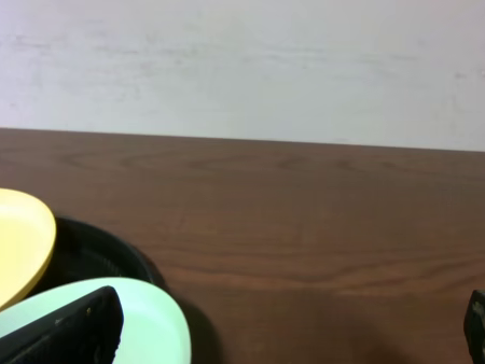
**what is distance of the plate at (x=152, y=362) to the camera**
22.9 cm

**Which way, up or down in its own camera frame, should the end effector shift to point directly at the plate at (x=152, y=362)?**
down

**By how much, and which way, is the plate at (x=152, y=362) off to the side of the gripper?**
left: 9.1 cm

